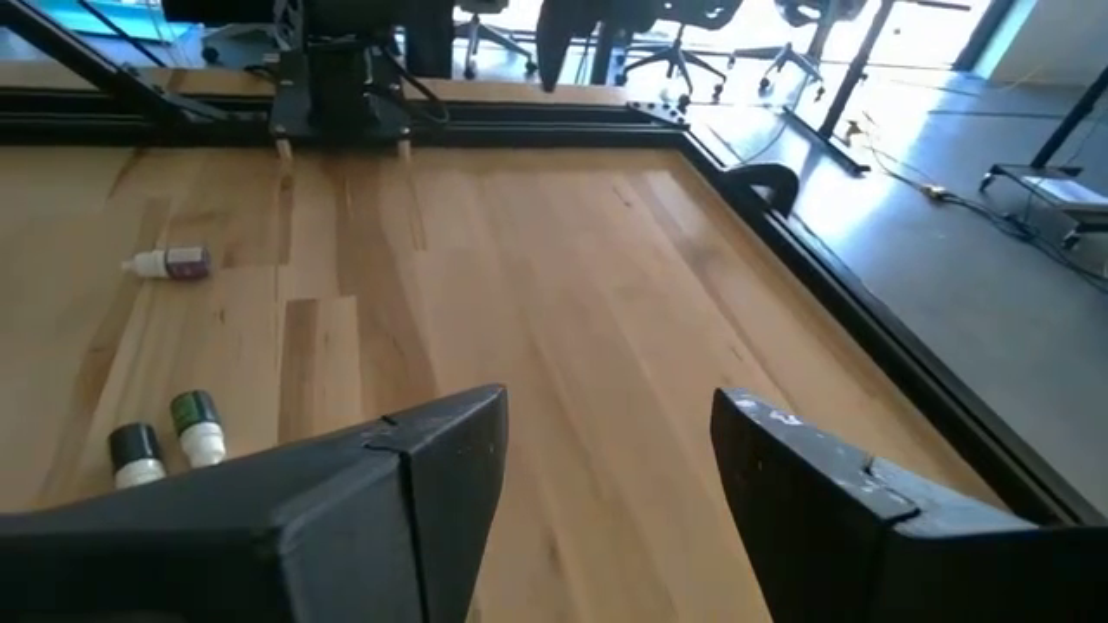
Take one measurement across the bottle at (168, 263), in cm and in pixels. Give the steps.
True span ≈ 6.2 cm
Opposite edges: (122, 263), (210, 263)
Apparent span = 210 - 122 = 88 px
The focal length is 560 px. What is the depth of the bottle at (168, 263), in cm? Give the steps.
Distance from the camera = focal length × true span / apparent span = 560 × 6.2 / 88 = 39.5 cm
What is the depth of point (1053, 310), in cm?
213.2
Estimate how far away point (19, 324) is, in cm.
32.8
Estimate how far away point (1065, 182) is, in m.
2.682
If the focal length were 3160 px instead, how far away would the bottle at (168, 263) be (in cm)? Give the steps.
Distance from the camera = focal length × true span / apparent span = 3160 × 6.2 / 88 = 222.6 cm
